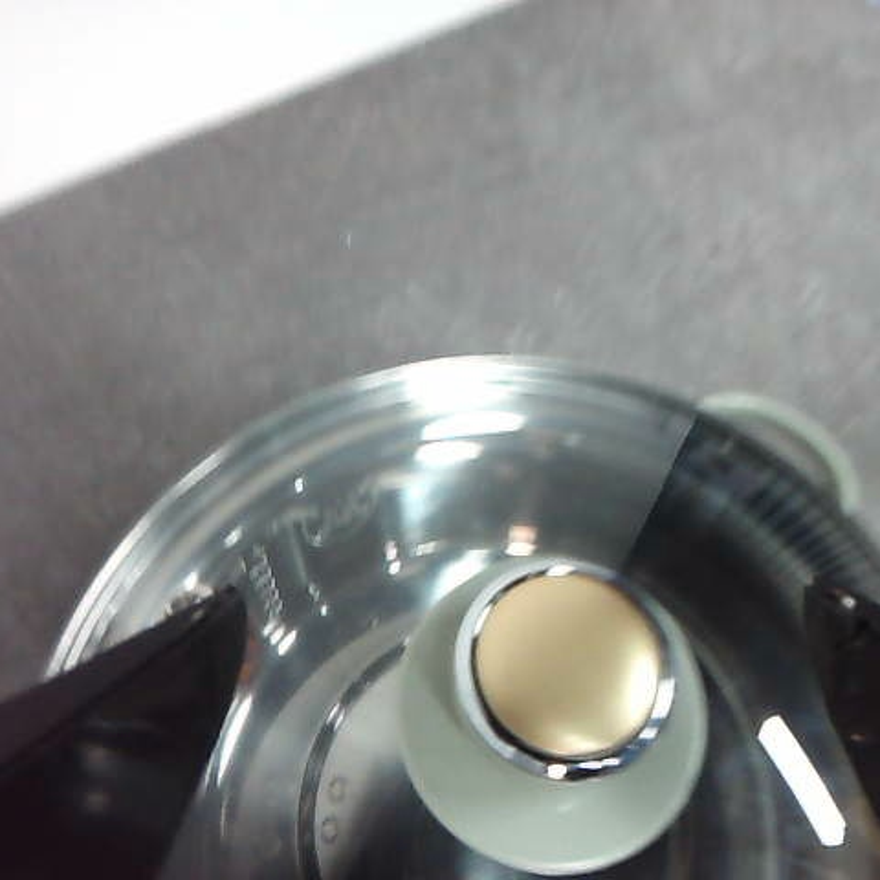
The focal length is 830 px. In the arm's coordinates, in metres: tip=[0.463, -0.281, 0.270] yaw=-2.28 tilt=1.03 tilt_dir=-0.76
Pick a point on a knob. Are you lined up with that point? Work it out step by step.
Knob: at (558, 706)
Going straight down, the gripper lands at: (509, 713)
Offset right in the image ≈ 0.009 m
Offset up in the image ≈ 0.001 m
Image right, in the arm's axes = (cos(yaw), sin(yaw)) = (cos(-2.28), sin(-2.28)) = (-0.651, -0.759)
Image up, in the arm's axes = (-sin(yaw), cos(yaw)) = (0.759, -0.651)
Move = offset right * image right + offset up * image up = 0.009 * (-0.651, -0.759) + 0.001 * (0.759, -0.651) = (-0.005, -0.007) m
Target = tip + move = (0.463, -0.281) + (-0.005, -0.007) = (0.458, -0.288) m
Distance to move = sqrt((-0.005)^2 + (-0.007)^2) = 0.009 m
Lined up (within 0.02 m)? 0.009 < 0.02, so yes
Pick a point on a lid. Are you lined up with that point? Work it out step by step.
Lid: at (384, 495)
Going straight down, the gripper lands at: (509, 713)
Offset right in the image ≈ -0.040 m
Offset up in the image ≈ 0.095 m
Image right, in the arm's axes = (cos(yaw), sin(yaw)) = (cos(-2.28), sin(-2.28)) = (-0.651, -0.759)
Image up, in the arm's axes = (-sin(yaw), cos(yaw)) = (0.759, -0.651)
Move = offset right * image right + offset up * image up = -0.040 * (-0.651, -0.759) + 0.095 * (0.759, -0.651) = (0.098, -0.031) m
Target = tip + move = (0.463, -0.281) + (0.098, -0.031) = (0.561, -0.312) m
Distance to move = sqrt(0.098^2 + (-0.031)^2) = 0.103 m
Lined up (within 0.02 m)? 0.103 >= 0.02, so no
